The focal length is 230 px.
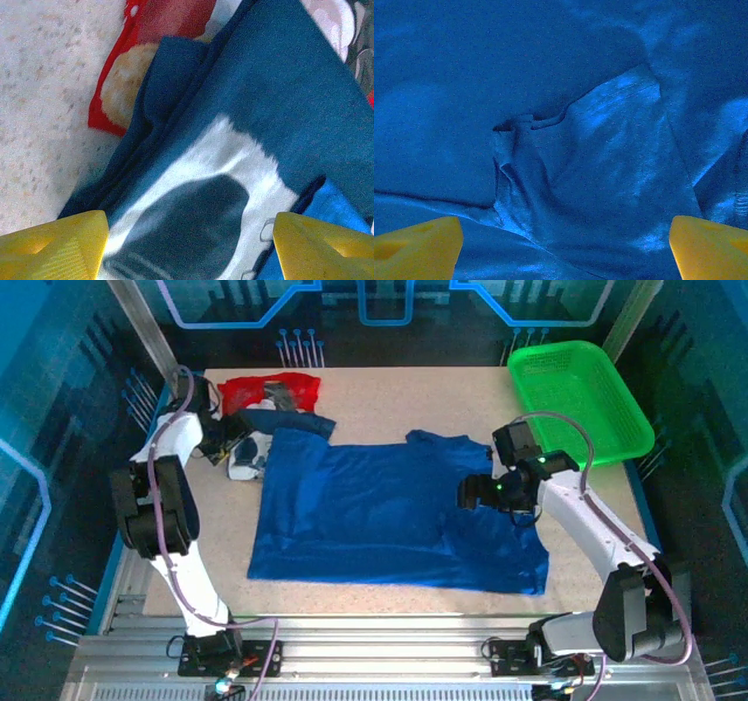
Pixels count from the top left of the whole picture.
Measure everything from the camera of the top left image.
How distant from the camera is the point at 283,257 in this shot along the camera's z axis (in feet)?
0.28

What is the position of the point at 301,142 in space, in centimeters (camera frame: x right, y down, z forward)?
(6.2, 0.2, 12.3)

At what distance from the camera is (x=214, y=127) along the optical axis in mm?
98

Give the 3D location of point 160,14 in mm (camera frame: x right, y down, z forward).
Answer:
(-14, -67, 121)

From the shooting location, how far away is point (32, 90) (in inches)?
4.91

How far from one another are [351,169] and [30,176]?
0.19 metres

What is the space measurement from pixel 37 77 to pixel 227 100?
10.5cm

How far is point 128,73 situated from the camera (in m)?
0.12

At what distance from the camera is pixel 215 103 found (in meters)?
0.10

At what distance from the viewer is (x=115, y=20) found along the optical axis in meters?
0.13

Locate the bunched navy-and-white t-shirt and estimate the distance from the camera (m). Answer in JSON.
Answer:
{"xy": [193, 227], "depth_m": 0.114}

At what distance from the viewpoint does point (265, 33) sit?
0.10 metres

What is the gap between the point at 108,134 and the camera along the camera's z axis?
5.60 inches

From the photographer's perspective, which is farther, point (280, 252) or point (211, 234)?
point (211, 234)

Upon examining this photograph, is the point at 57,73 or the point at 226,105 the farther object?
the point at 57,73

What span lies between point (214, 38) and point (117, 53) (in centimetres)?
5.5

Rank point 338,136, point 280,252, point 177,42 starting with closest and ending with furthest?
point 280,252 → point 177,42 → point 338,136
